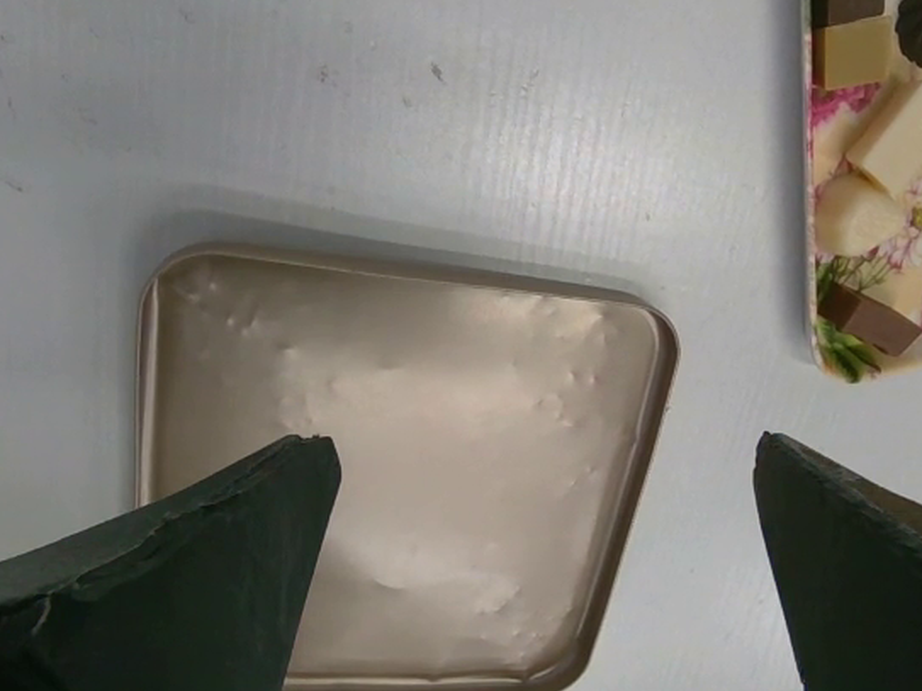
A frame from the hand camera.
[request] How far left/right must the TCP travel to sit in line with the tray at pixel (479, 381) (mm)? Count right as positive.
[reply] -24
[request] How much more forward travel do the fingers need to be level with the tray at pixel (479, 381) (mm)?
[reply] 86
